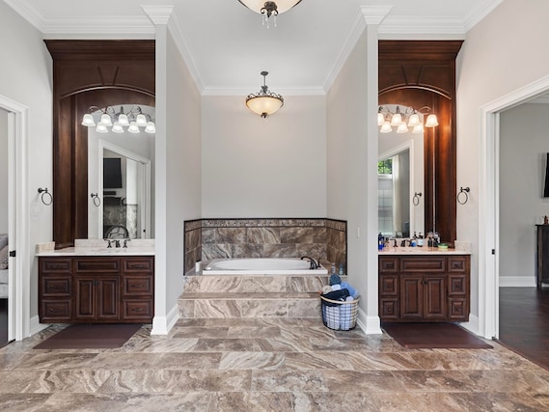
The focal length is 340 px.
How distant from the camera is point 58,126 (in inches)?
149

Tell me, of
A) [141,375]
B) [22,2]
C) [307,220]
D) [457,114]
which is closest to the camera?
[141,375]

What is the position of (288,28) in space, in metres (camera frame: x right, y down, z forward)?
(0.15, -1.95, 3.70)

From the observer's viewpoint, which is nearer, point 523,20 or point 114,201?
point 523,20

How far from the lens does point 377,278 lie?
141 inches

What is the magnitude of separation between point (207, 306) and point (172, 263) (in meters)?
0.68

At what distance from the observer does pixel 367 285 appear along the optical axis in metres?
3.53

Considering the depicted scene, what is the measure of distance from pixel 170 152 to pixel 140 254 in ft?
3.70

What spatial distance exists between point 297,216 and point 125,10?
3.61 m

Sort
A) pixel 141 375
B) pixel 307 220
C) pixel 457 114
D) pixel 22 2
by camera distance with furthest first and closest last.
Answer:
1. pixel 307 220
2. pixel 457 114
3. pixel 22 2
4. pixel 141 375

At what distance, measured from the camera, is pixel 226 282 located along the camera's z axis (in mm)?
4235

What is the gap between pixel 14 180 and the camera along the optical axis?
10.7ft

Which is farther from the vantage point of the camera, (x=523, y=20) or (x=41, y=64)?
(x=41, y=64)

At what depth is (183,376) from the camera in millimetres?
2571

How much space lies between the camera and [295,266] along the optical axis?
504cm

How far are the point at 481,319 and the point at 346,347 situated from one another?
1.50m

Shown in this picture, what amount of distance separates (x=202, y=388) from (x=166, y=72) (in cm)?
295

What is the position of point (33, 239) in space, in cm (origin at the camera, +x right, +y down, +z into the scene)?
(-254, 36, 344)

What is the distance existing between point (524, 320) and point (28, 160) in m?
5.71

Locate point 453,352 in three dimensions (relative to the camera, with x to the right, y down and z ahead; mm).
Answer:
(1610, 1319, 3072)

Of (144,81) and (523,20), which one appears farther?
(144,81)

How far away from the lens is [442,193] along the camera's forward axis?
13.6ft

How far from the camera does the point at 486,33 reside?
3.45 meters
